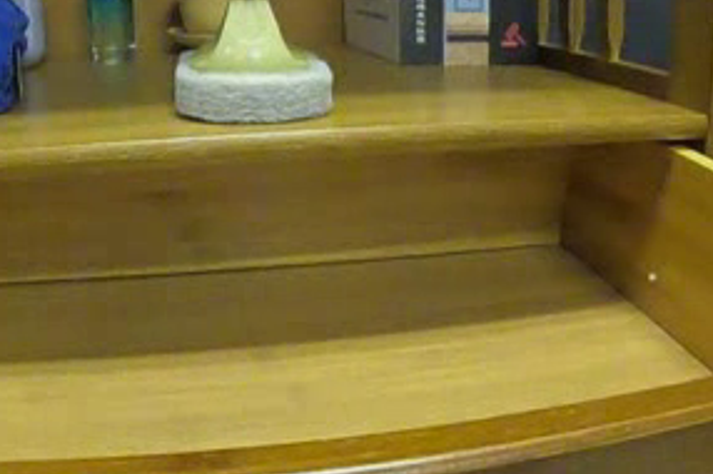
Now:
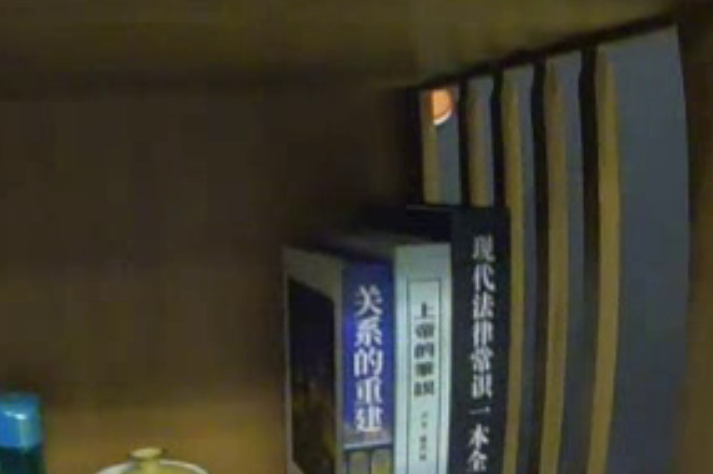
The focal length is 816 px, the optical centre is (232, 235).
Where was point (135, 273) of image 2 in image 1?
out of view
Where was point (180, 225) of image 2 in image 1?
out of view
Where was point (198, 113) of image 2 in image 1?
out of view
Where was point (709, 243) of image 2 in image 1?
out of view
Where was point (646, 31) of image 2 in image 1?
out of view
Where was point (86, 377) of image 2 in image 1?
out of view
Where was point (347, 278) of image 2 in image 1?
out of view
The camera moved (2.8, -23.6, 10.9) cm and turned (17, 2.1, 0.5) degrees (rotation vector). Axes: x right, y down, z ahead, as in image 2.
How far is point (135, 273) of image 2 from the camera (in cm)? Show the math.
In image 1: out of view, so can't triangulate
Estimated depth ≈ 61.1 cm
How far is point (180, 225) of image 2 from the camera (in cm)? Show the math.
In image 1: out of view, so can't triangulate
Estimated depth ≈ 61.6 cm
